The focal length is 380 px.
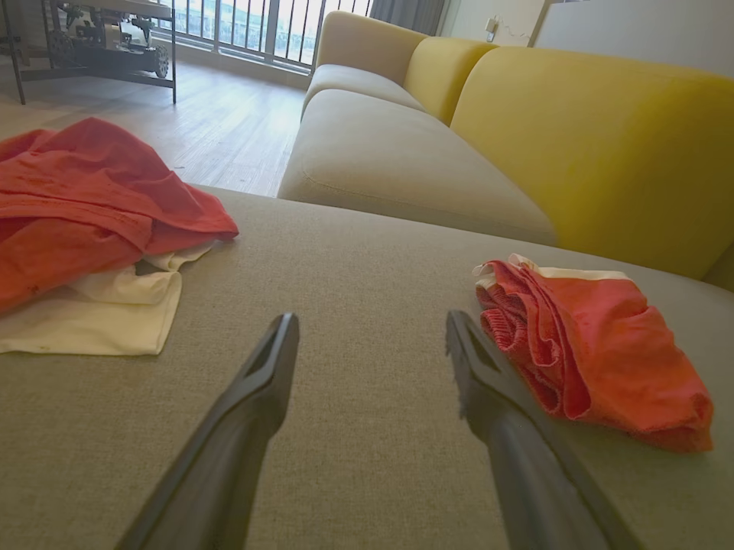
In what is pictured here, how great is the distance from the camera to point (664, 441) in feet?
0.834

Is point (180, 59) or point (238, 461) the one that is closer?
point (238, 461)

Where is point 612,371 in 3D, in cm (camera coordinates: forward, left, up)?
(24.8, -16.4, -6.5)

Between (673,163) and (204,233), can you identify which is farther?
(673,163)

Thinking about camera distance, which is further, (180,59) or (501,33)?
(180,59)

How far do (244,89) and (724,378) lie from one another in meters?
2.928

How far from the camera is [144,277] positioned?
0.850 feet

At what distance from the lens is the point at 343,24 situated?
2343 mm

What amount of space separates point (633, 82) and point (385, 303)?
754 millimetres

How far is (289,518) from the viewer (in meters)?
0.179

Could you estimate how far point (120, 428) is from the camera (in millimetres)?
191

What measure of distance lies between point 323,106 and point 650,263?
955 millimetres

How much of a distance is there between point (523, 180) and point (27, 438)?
1.019m

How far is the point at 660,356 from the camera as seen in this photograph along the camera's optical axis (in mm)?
261

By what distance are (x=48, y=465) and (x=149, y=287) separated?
112 millimetres

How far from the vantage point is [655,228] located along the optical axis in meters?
0.706

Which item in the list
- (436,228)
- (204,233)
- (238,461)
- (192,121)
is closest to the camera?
(238,461)

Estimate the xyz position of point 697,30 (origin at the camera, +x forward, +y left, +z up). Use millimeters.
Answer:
(876, -831, 614)

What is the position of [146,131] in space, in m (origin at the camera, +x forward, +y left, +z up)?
(1.525, 0.915, 0.595)

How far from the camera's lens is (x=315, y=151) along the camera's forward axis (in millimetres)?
765

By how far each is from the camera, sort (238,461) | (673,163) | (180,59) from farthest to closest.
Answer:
(180,59) → (673,163) → (238,461)

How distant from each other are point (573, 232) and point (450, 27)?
2.547 m

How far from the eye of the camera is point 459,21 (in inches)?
98.06
